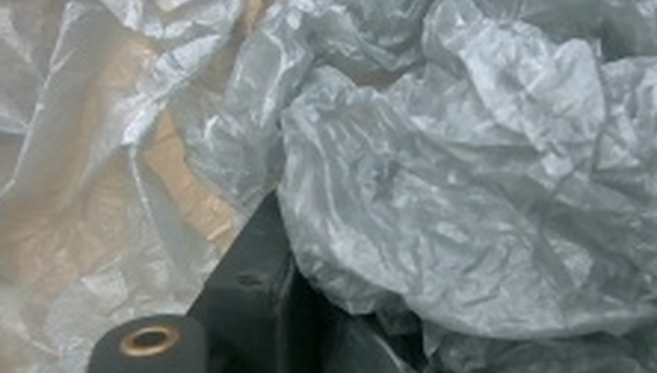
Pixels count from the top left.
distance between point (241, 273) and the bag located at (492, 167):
0.030 m.
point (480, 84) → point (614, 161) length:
0.016 m.
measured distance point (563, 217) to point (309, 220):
0.027 m.
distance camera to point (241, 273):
0.072 m.
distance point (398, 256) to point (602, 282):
0.022 m.
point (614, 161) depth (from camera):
0.064 m.
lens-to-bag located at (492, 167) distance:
0.066 m.
